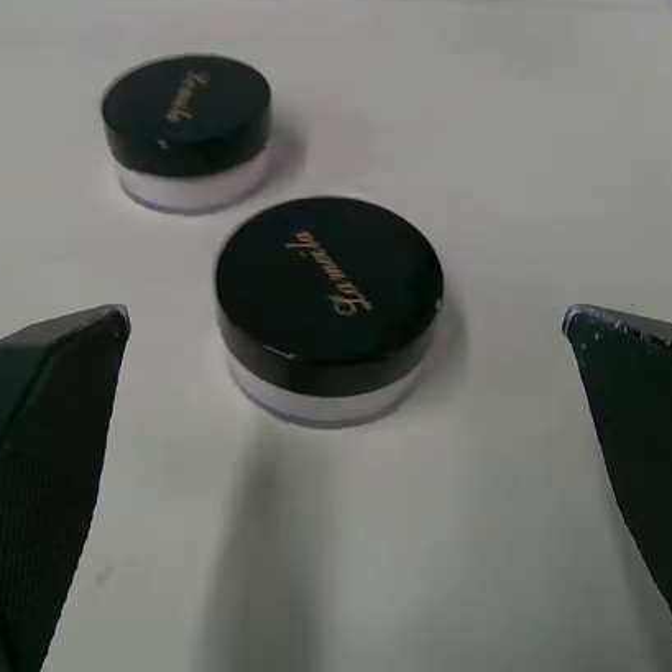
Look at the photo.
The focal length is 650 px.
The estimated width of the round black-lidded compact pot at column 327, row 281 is 5.0 cm.
